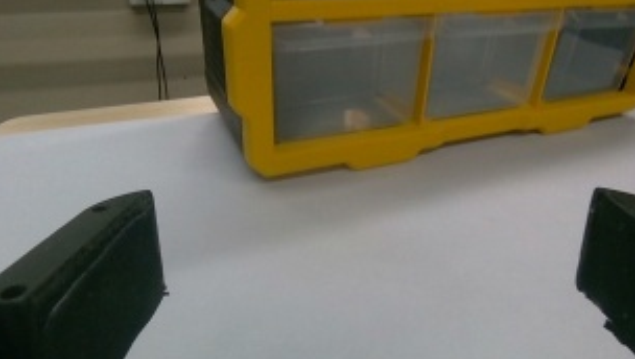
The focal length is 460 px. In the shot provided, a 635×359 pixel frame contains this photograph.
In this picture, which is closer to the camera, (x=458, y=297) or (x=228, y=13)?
(x=458, y=297)

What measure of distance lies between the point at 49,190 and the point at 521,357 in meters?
0.29

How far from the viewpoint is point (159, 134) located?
370 millimetres

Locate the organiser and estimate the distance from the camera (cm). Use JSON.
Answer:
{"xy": [445, 44], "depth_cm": 32.9}

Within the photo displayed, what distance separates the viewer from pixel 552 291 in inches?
9.18

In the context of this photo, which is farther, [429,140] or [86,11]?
[86,11]

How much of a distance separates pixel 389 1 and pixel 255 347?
221 mm

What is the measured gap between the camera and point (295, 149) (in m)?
0.31

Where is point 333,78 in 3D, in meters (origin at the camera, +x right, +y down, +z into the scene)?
(0.011, -0.068, 0.305)

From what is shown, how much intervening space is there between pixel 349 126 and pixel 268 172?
0.07m

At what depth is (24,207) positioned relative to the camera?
0.918 ft

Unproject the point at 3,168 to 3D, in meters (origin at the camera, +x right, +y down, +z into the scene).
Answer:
(-0.221, -0.008, 0.319)

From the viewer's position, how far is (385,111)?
335mm

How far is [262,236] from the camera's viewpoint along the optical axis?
0.864 ft

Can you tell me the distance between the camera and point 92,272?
7.0cm

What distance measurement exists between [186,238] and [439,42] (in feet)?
0.72

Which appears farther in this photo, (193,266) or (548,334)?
(193,266)

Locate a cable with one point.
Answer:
(159,57)

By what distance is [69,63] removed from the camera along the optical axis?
1.18 meters
